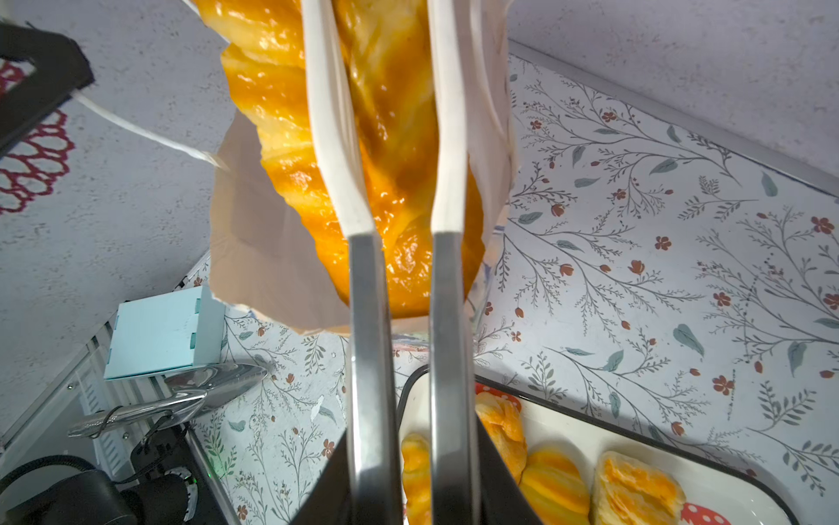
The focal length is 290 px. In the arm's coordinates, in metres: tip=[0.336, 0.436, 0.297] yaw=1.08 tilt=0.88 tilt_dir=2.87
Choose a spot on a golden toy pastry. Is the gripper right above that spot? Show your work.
Golden toy pastry: pixel (639, 496)
Where the gripper would land: (413, 423)
Error right in the image ~ 0.134 m
Error up in the image ~ -0.075 m
Image right, in the arm's axes = (cos(yaw), sin(yaw)) = (cos(1.08), sin(1.08)) = (0.471, 0.882)
Image up, in the arm's axes = (-sin(yaw), cos(yaw)) = (-0.882, 0.471)
Move = error right * image right + error up * image up = 0.134 * (0.471, 0.882) + (-0.075) * (-0.882, 0.471) = (0.129, 0.083) m
Goal = tip + move = (0.336, 0.436) + (0.129, 0.083) = (0.465, 0.519) m
Distance to move = sqrt(0.129**2 + 0.083**2) = 0.153 m
Lined up (within 0.02 m)? 0.153 >= 0.02, so no
